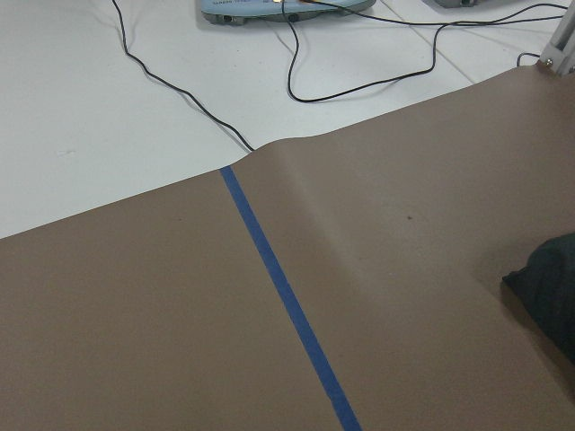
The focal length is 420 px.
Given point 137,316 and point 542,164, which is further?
point 542,164

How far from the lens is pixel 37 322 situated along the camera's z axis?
295 millimetres

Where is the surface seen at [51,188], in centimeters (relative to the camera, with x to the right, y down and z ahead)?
(-28.2, -3.6, 49.8)

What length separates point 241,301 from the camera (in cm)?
30.4

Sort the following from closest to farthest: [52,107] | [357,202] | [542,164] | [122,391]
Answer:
1. [122,391]
2. [357,202]
3. [542,164]
4. [52,107]

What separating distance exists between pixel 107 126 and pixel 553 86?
1.763ft

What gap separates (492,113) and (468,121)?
3.0 centimetres

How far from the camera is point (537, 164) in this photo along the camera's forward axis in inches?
14.87

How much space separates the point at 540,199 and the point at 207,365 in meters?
0.302

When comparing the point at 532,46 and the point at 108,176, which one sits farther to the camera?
the point at 532,46

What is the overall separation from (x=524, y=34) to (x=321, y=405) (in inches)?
27.62

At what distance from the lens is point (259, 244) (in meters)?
0.331

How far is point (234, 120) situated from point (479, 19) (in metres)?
0.471

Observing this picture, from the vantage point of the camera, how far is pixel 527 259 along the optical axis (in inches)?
12.57

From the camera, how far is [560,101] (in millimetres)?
427

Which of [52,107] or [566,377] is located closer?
[566,377]

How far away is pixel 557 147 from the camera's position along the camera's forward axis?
0.390m

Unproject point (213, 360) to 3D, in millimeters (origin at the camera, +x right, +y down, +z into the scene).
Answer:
(-50, 96, 280)

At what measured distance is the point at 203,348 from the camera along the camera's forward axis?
0.933ft

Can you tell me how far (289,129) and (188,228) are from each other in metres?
0.266

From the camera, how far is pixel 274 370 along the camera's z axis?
27.6cm

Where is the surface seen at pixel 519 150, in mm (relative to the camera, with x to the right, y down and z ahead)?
(216, -63, 388)

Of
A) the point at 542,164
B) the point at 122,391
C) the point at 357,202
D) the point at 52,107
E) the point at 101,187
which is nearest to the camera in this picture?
the point at 122,391
